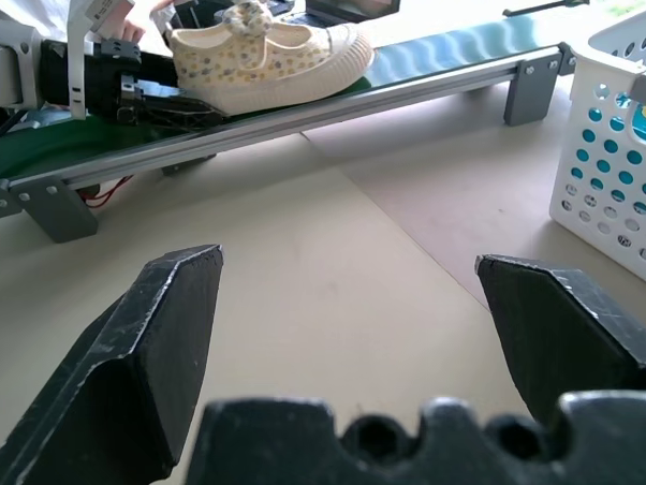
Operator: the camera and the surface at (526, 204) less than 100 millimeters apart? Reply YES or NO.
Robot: NO
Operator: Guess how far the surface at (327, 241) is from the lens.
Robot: ~13.2 inches
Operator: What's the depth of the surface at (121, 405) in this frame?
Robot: ~2.4 inches
